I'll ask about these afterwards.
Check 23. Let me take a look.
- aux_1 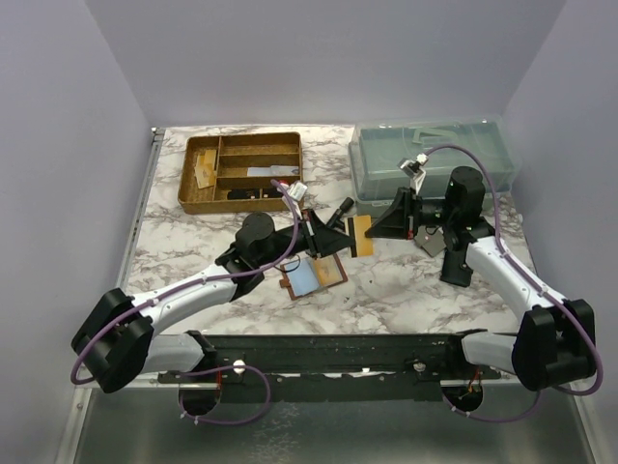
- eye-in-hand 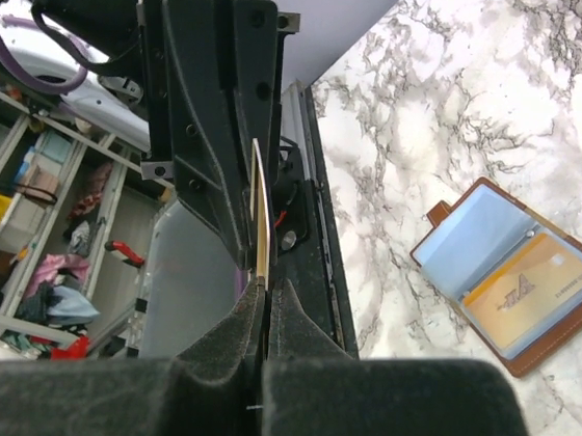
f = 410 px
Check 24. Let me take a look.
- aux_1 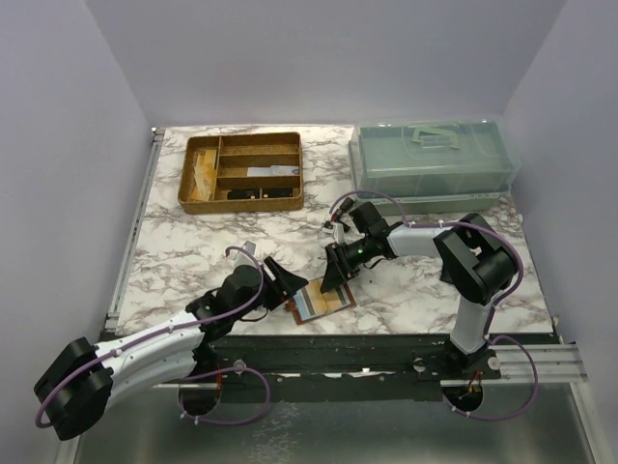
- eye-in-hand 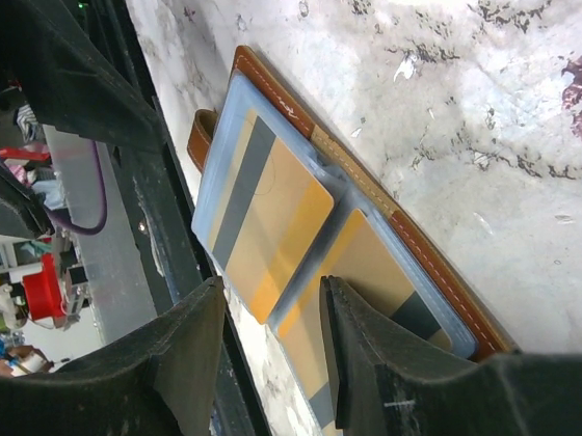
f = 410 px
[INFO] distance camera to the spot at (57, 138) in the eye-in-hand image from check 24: 71.6 centimetres.
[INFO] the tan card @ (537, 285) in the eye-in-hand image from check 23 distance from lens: 30.4 centimetres.
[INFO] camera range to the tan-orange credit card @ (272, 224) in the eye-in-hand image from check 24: 16.5 centimetres.
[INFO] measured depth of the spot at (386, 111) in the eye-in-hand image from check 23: 55.7 centimetres.
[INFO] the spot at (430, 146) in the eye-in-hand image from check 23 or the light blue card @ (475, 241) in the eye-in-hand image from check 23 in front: The light blue card @ (475, 241) in the eye-in-hand image from check 23.
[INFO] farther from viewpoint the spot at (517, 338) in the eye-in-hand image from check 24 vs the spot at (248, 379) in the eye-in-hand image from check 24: The spot at (248, 379) in the eye-in-hand image from check 24.
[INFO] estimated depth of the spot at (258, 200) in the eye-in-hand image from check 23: 17.6 centimetres.
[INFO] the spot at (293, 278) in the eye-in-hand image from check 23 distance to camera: 55.1 centimetres.
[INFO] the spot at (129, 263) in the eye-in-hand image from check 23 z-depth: 104.2 centimetres.
